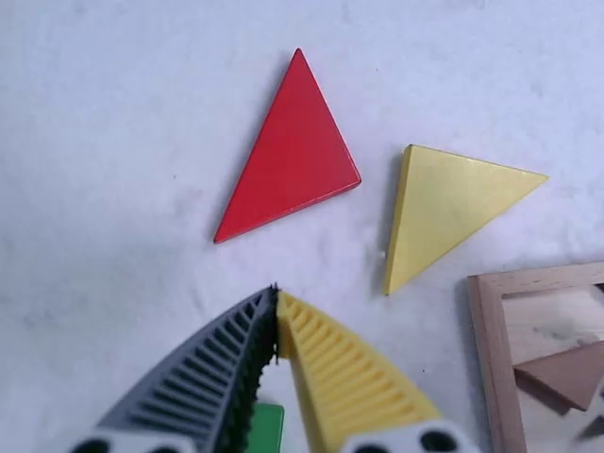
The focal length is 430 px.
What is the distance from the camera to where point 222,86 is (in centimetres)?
18.7

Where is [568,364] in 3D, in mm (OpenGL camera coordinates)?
(116, -59, -186)

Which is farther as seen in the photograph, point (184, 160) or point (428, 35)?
point (428, 35)

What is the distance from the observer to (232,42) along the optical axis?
7.53 inches

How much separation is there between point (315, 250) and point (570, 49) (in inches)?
6.54

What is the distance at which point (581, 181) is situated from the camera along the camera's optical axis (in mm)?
202

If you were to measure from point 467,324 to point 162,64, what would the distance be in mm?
173

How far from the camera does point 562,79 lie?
210 mm

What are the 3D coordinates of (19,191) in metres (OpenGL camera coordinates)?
(-0.112, 0.015, -0.169)

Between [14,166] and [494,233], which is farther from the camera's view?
[494,233]

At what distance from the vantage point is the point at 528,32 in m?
0.21

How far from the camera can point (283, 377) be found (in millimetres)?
170

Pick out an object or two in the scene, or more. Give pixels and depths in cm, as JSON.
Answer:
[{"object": "yellow triangle", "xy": [439, 202], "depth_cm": 18.2}, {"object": "red triangle", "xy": [293, 152], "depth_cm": 17.8}]

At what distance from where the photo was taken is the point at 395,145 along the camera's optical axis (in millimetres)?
193

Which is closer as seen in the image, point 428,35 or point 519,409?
point 519,409

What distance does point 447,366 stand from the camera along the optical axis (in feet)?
0.59

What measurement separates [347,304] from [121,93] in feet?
0.43

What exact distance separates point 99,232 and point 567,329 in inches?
7.98
